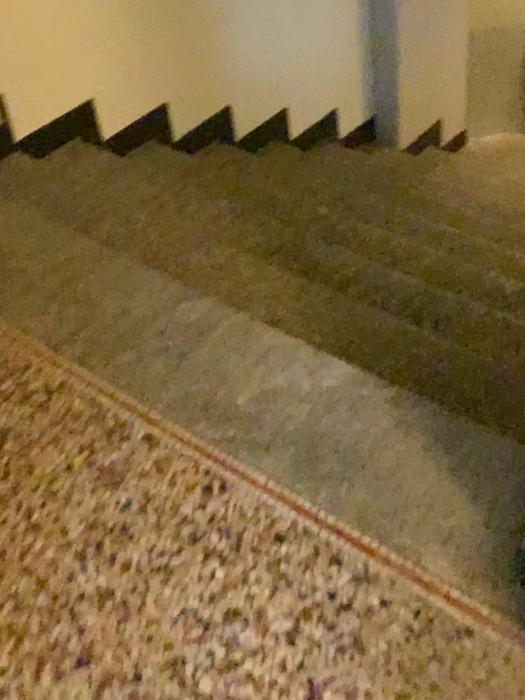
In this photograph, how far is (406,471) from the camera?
1.76 meters

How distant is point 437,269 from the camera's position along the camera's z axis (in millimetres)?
2854

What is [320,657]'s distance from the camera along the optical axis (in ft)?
5.00

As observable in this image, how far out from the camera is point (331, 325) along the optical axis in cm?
228

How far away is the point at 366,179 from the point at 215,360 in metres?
2.01

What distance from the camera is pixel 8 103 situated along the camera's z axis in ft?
10.1

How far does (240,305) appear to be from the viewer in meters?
2.32

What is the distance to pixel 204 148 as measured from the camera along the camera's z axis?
3.74 m

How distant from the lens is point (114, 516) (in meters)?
1.75

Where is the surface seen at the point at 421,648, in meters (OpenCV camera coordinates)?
(0.22, 0.41, 1.52)

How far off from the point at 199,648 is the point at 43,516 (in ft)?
1.23

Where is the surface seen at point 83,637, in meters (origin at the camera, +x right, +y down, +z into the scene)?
(-0.26, 0.42, 1.59)

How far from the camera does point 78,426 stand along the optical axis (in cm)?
192

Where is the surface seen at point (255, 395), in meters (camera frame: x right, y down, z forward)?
(-0.01, 0.08, 1.92)
